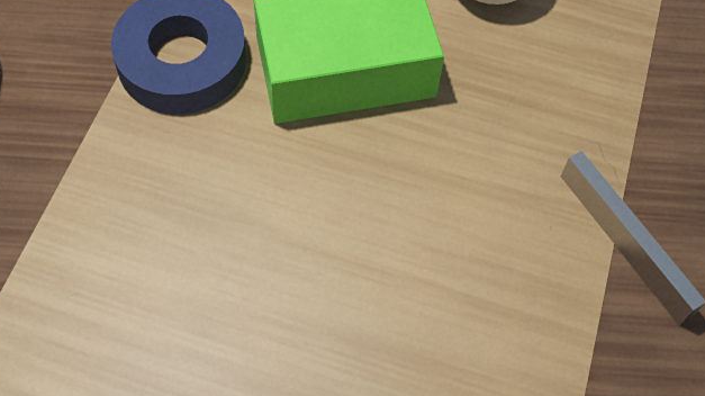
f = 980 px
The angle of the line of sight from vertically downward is 27°.
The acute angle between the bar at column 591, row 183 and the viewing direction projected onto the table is 35°.
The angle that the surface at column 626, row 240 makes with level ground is 89°.
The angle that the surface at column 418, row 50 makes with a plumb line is 90°.
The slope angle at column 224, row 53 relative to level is 0°.
